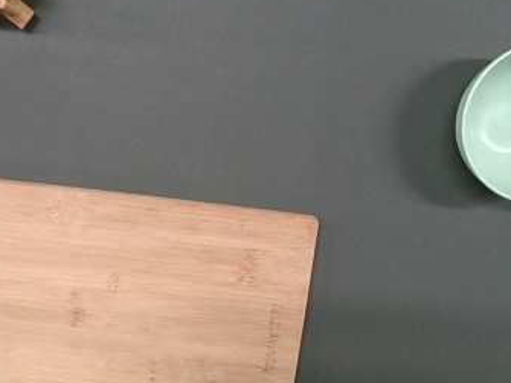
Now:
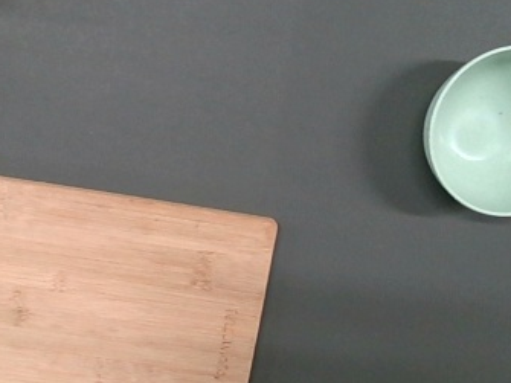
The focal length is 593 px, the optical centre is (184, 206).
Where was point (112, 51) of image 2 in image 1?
[156, 63]
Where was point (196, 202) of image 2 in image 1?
[239, 202]
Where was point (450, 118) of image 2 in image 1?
[480, 112]
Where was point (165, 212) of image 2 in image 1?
[211, 213]
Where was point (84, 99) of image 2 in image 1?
[132, 110]
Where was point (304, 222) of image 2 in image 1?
[343, 217]
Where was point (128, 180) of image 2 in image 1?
[175, 184]
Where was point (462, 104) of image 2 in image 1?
[492, 99]
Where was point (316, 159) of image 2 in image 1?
[353, 157]
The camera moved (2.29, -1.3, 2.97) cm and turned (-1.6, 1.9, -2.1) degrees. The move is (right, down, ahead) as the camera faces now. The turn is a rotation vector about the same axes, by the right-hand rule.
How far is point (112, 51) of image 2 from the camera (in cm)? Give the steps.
Same point in image 1: (156, 63)
Lens distortion: small
With the camera's turn undone = (156, 63) rotated by (1.6, -1.9, 2.1) degrees = (142, 44)
Parallax in x = 142 − 112 = 30 px
Pixels from centre = 142 − 184 = -42 px
Depth = (focal length × move right − pixels from centre × move ahead) / parallax = (593 × 2.29 − (-42) × 2.97) / 30 = (1357.97 − (-124.74)) / 30 = 1482.71 / 30 = 49.4 cm
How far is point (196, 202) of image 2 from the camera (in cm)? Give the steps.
Same point in image 1: (239, 202)
Lens distortion: small
With the camera's turn undone = (239, 202) rotated by (1.6, -1.9, 2.1) degrees = (220, 187)
Parallax in x = 220 − 196 = 24 px
Pixels from centre = 220 − 184 = 36 px
Depth = (focal length × move right − pixels from centre × move ahead) / parallax = (593 × 2.29 − 36 × 2.97) / 24 = (1357.97 − 106.92) / 24 = 1251.05 / 24 = 52.1 cm
